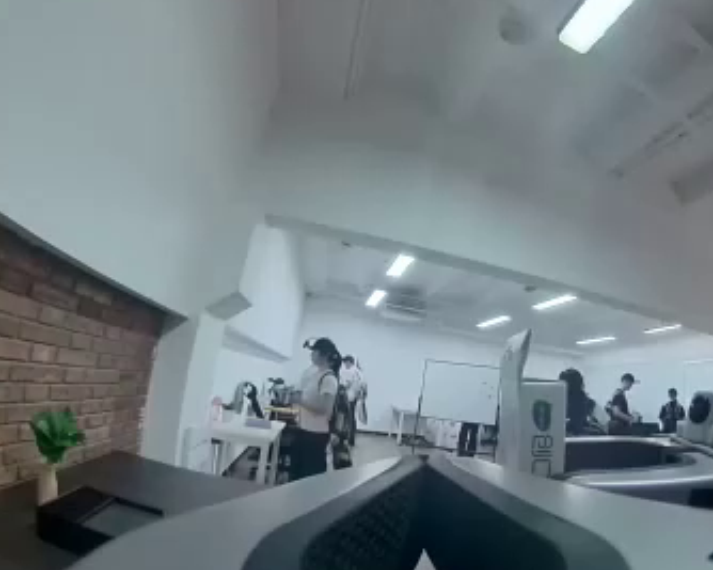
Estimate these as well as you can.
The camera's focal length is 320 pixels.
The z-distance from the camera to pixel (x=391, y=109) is 228 cm.
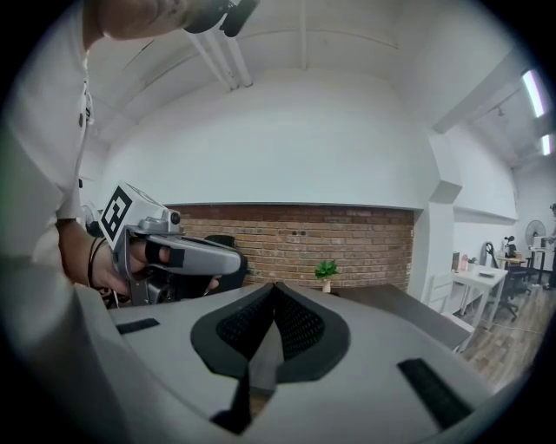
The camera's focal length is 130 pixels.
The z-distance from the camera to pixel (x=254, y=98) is 106 cm.
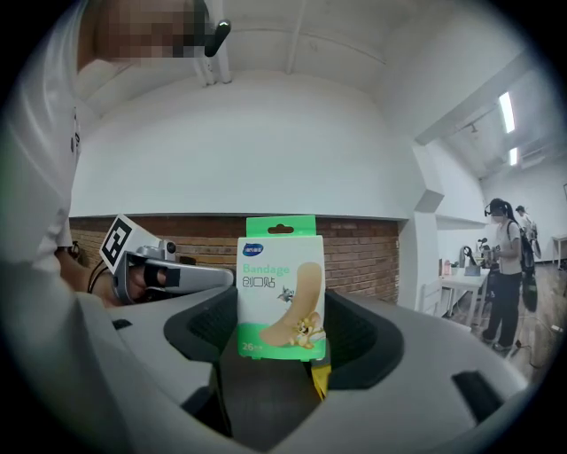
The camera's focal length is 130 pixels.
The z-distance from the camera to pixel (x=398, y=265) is 100 cm.
